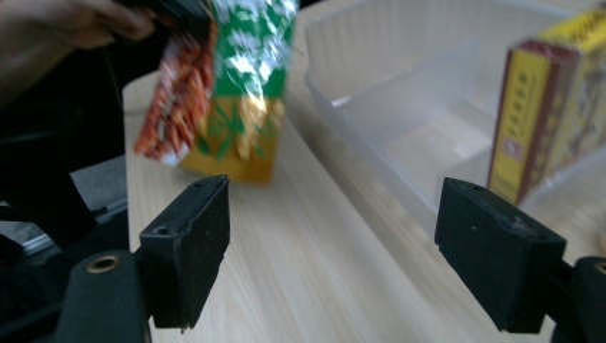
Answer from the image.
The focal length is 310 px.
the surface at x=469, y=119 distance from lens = 28.3 cm
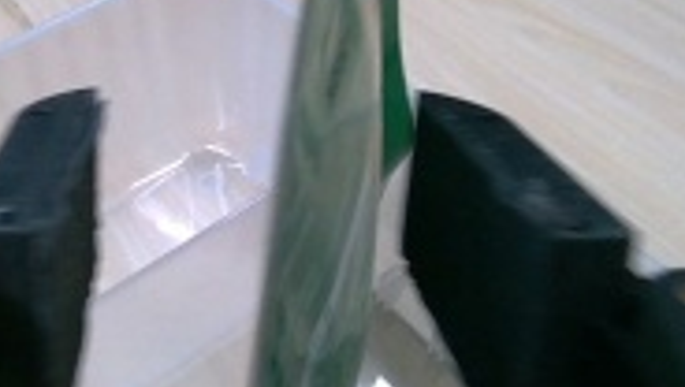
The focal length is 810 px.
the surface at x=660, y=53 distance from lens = 40.6 cm
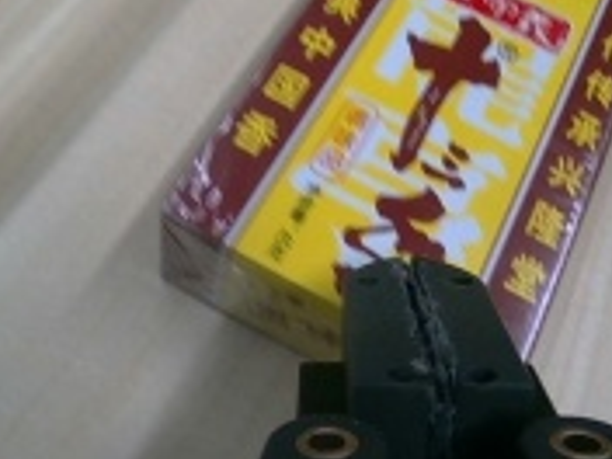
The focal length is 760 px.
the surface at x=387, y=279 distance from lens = 9.6 cm
